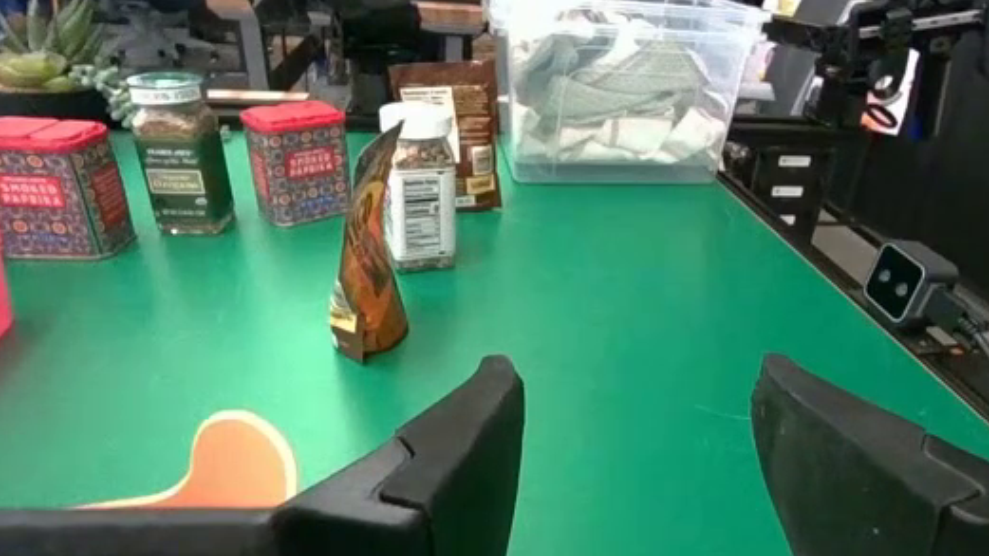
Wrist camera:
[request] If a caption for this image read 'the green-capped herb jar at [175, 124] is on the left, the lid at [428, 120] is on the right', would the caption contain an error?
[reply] no
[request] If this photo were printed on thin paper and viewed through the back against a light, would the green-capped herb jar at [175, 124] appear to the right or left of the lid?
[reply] right
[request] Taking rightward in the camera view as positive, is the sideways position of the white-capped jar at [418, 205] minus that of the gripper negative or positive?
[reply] negative
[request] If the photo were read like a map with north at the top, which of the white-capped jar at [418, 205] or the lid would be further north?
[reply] the lid
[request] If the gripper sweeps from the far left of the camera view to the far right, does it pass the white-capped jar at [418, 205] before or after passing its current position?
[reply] before
